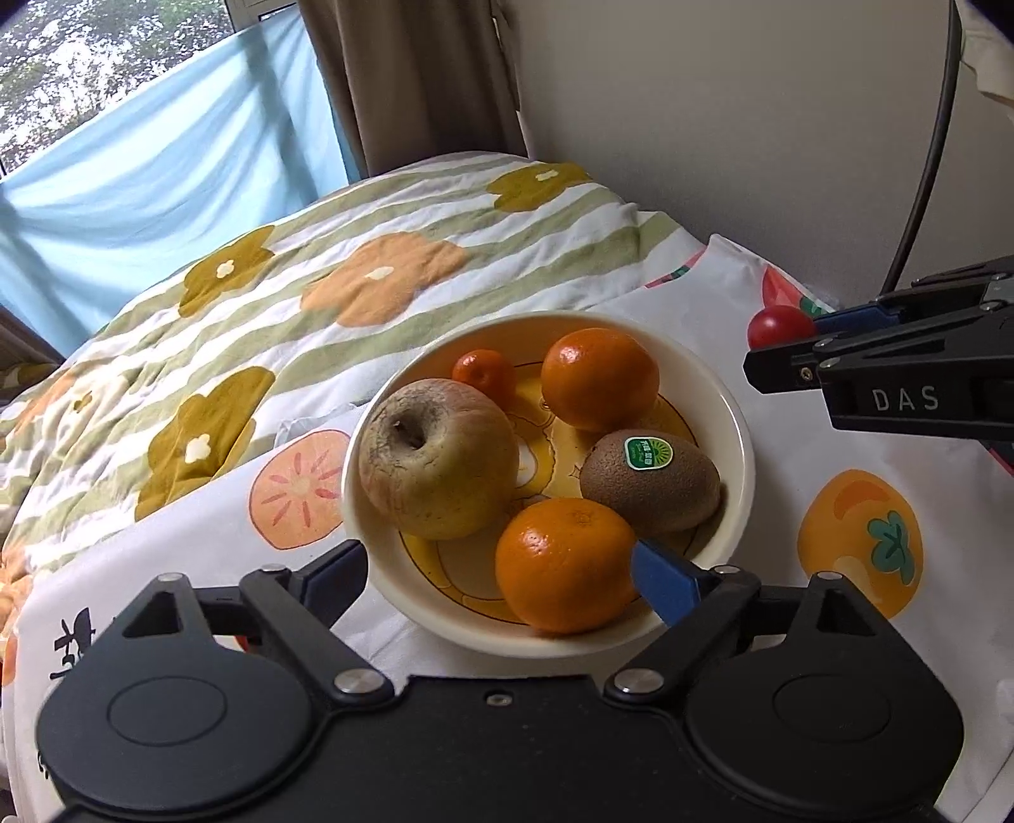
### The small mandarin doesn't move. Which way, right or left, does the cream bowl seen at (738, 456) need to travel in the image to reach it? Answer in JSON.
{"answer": "left"}

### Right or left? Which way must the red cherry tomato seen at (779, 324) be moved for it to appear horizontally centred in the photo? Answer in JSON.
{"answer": "left"}

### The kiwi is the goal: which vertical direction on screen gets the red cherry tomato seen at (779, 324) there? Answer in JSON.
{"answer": "down"}

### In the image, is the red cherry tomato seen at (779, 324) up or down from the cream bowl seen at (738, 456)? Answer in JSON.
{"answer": "up"}

